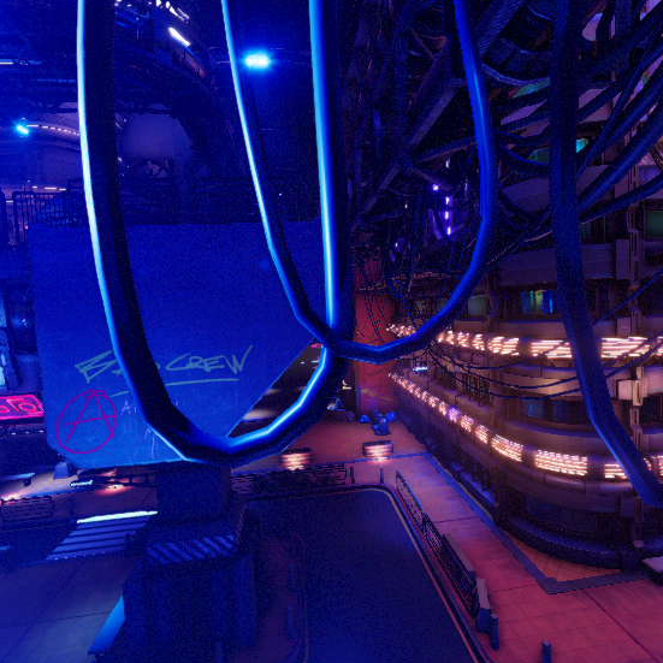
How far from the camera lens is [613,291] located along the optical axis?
49.2 feet

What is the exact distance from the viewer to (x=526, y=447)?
16.2 meters

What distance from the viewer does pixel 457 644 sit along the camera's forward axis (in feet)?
41.6

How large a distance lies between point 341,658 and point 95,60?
52.9 ft

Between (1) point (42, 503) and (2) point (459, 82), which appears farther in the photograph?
(1) point (42, 503)

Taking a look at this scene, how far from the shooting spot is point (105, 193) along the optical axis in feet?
4.12

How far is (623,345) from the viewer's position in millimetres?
14036

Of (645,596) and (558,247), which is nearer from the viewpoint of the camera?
(558,247)

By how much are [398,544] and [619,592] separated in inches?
340

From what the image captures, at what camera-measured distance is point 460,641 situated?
1277cm

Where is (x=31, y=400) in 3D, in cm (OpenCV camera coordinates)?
(-789, 181, 1050)

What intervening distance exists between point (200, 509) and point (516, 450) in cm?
1304

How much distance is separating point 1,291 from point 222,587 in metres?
11.0

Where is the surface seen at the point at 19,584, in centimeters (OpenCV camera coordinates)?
(-1341, 1090, 1723)

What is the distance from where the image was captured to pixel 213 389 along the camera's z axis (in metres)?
10.3

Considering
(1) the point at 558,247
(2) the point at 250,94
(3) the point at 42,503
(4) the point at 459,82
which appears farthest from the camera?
(3) the point at 42,503

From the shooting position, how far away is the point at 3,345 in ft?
31.4

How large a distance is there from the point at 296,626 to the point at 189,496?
236 inches

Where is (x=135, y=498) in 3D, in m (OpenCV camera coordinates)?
(-12.19, 10.44, 24.61)

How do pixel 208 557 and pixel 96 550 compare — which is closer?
pixel 208 557

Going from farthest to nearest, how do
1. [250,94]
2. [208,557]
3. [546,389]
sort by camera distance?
[546,389] → [208,557] → [250,94]

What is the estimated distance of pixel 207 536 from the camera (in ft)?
44.0

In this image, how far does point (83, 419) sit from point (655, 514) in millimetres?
21825
